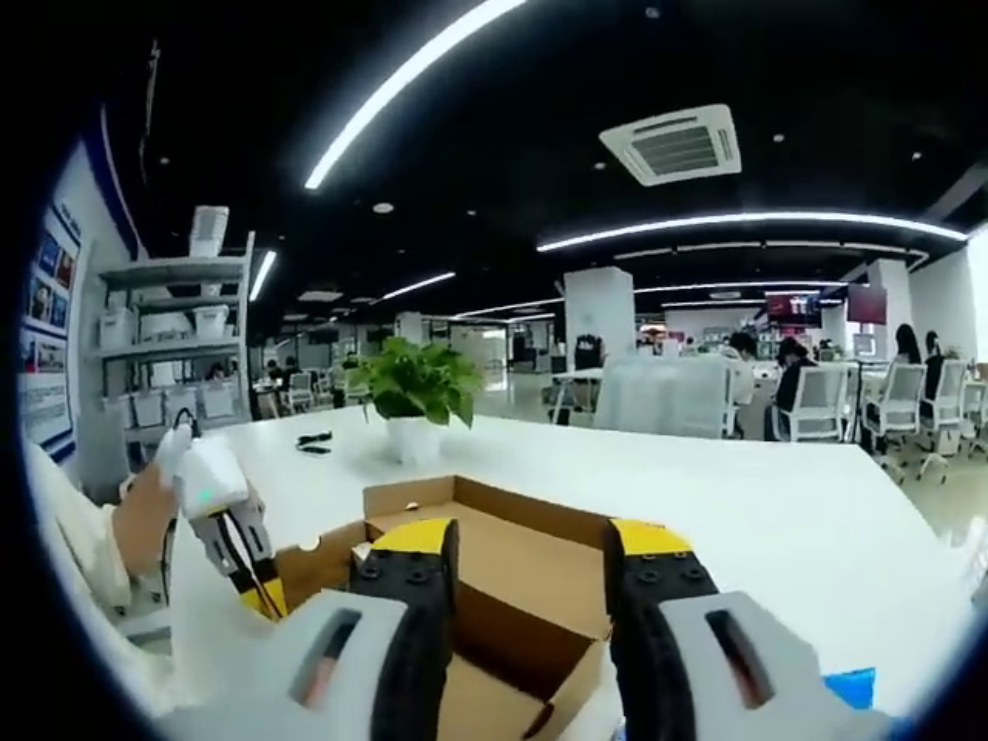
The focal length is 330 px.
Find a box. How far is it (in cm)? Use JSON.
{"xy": [530, 624], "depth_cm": 18.9}
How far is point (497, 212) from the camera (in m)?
3.151
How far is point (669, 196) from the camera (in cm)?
257.1
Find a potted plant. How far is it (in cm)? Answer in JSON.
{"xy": [420, 386], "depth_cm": 75.3}
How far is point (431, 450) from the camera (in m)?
0.814
